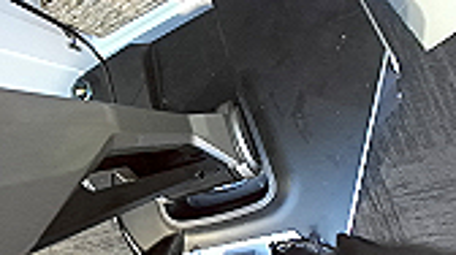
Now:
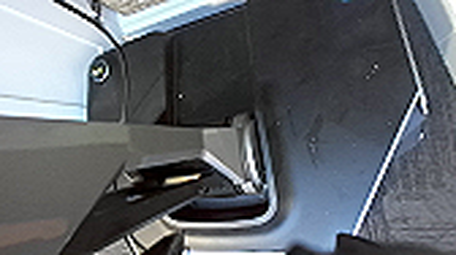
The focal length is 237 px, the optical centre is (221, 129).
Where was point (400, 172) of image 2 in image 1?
[390, 139]
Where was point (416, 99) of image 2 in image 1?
[386, 58]
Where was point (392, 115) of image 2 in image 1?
[367, 77]
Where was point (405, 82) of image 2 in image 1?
[373, 45]
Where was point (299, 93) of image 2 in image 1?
[278, 74]
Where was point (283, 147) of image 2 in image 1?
[272, 129]
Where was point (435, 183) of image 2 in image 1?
[425, 144]
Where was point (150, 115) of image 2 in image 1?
hidden
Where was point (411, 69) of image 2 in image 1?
[375, 31]
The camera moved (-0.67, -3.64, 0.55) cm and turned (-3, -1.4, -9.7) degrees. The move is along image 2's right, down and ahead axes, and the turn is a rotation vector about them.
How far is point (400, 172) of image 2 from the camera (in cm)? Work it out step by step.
Same point in image 1: (390, 139)
Lens distortion: small
Corrected for the turn = (390, 139) rotated by (3, 1.4, 9.7) degrees = (395, 156)
Parallax in y = 156 - 172 = -16 px
Pixels from centre = 156 - 129 = 27 px
Depth = (focal length * move down - pixels from centre * move ahead) / parallax = (237 * (-3.64) - 27 * 0.55) / (-16) = (-862.68 - 14.85) / (-16) = -877.53 / (-16) = 54.8 cm
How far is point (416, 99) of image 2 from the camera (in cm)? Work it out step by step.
Same point in image 1: (386, 58)
Lens distortion: small
Corrected for the turn = (386, 58) rotated by (3, 1.4, 9.7) degrees = (408, 73)
Parallax in y = 73 - 99 = -26 px
Pixels from centre = 73 - 129 = -56 px
Depth = (focal length * move down - pixels from centre * move ahead) / parallax = (237 * (-3.64) - (-56) * 0.55) / (-26) = (-862.68 - (-30.8)) / (-26) = -831.88 / (-26) = 32.0 cm
